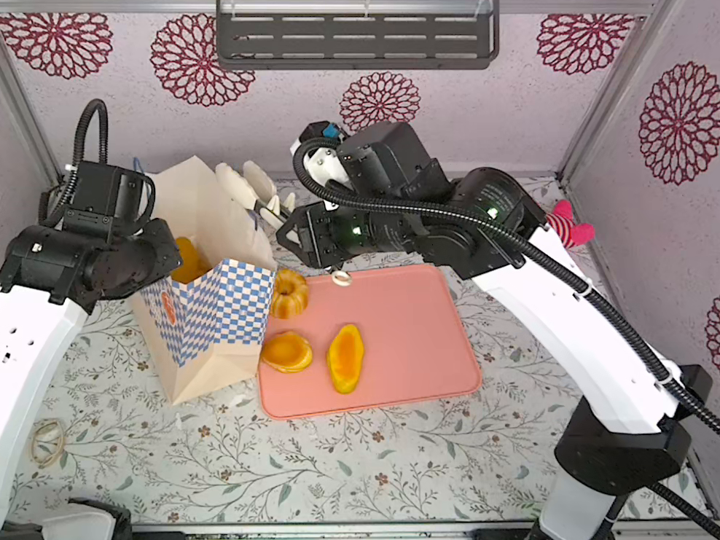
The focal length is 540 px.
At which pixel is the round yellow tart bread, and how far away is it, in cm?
(288, 352), 90.7 cm
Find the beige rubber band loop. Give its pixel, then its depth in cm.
(35, 430), 85.8 cm
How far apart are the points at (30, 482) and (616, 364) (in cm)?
81.3
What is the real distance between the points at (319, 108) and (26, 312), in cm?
82.2
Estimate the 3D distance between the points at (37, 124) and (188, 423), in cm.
71.1
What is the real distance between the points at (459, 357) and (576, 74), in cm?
62.1
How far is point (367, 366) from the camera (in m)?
0.936
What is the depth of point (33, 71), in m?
1.068
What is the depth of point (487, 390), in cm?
91.8
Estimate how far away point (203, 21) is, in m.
0.997
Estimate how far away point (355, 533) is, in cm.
78.7
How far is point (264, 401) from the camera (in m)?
0.898
